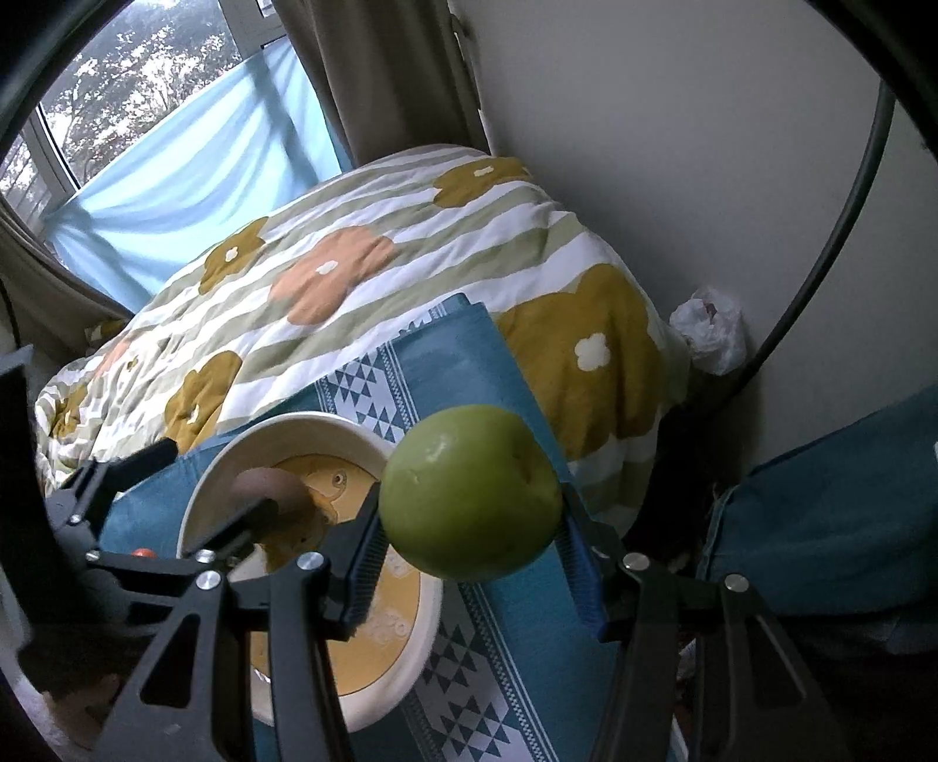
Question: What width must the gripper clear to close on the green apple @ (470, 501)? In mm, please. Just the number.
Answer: 49

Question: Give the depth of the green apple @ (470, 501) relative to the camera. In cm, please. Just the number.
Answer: 8.2

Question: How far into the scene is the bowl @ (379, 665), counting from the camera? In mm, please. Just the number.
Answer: 151

